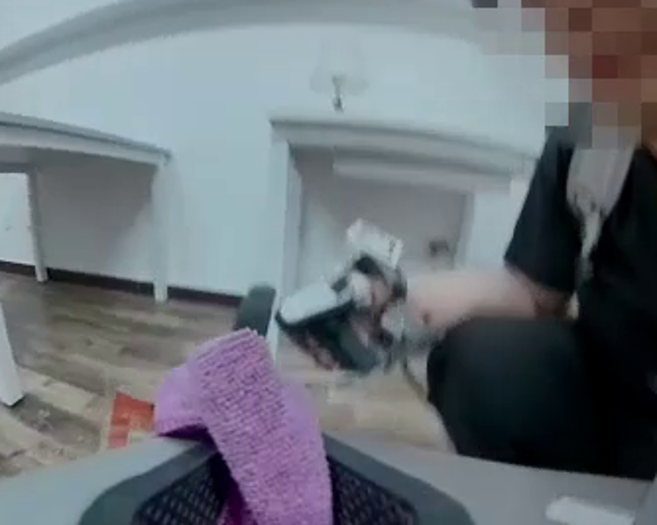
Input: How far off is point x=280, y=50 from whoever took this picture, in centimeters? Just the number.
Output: 113.5
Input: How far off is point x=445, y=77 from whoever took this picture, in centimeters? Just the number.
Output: 117.0
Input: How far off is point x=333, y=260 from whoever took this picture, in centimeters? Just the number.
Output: 132.8
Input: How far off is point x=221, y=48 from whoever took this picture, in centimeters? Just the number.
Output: 112.1
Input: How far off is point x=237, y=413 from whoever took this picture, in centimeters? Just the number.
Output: 7.2
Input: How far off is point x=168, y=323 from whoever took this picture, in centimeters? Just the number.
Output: 111.6
